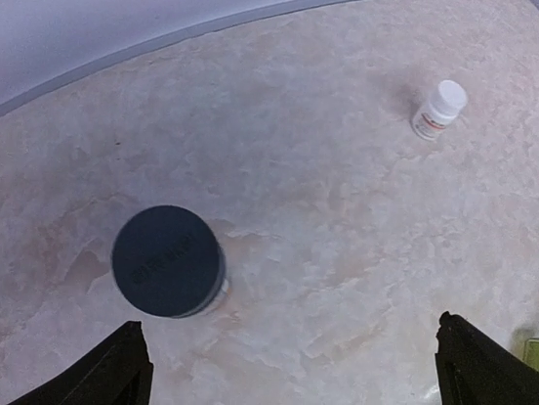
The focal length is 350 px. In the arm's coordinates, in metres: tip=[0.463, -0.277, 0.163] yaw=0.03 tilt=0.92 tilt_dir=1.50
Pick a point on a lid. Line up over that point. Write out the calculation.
Lid: pixel (168, 267)
Spot straight below the gripper: (264, 334)
Offset right in the image ≈ -0.048 m
Offset up in the image ≈ 0.029 m
Image right, in the arm's axes = (cos(yaw), sin(yaw)) = (cos(0.03), sin(0.03)) = (1.000, 0.030)
Image up, in the arm's axes = (-sin(yaw), cos(yaw)) = (-0.030, 1.000)
Move = offset right × image right + offset up × image up = -0.048 × (1.000, 0.030) + 0.029 × (-0.030, 1.000) = (-0.049, 0.028) m
Target = tip + move = (0.463, -0.277) + (-0.049, 0.028) = (0.414, -0.249) m
Distance to move = √((-0.049)² + 0.028²) = 0.056 m
Lined up before moving (within 0.02 m)? 0.056 ≥ 0.02, so no
